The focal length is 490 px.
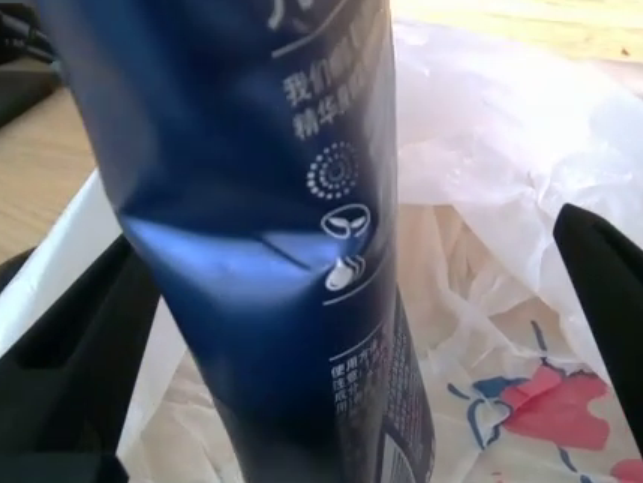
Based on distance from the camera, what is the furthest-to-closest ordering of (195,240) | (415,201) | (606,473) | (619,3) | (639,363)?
(619,3)
(415,201)
(606,473)
(639,363)
(195,240)

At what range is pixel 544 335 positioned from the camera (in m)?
0.193

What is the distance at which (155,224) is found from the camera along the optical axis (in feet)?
0.182

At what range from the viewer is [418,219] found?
0.221 metres

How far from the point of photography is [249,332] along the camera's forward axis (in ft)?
0.200

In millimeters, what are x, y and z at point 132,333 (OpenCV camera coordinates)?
(-36, 17, 93)

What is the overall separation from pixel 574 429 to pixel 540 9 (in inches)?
9.86

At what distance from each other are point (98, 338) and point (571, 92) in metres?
0.183

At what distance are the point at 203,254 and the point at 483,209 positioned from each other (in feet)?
0.547

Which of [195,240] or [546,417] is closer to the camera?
[195,240]

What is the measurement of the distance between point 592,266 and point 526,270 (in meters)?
0.099

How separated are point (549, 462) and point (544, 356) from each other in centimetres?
4.0

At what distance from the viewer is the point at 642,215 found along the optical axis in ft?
0.576

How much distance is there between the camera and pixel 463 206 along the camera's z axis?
204mm

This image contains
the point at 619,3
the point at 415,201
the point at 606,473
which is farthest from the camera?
the point at 619,3

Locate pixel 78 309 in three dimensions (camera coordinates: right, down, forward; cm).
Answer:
(-4.2, 1.2, 8.6)

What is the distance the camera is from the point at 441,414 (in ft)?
0.597

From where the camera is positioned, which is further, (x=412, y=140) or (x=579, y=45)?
(x=579, y=45)

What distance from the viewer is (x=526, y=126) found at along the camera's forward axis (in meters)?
0.190

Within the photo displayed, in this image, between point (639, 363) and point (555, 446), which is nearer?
point (639, 363)

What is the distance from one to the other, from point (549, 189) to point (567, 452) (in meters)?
0.098

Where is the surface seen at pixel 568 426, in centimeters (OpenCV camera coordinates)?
(8.9, 6.7, 17.4)

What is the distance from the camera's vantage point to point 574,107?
0.185m
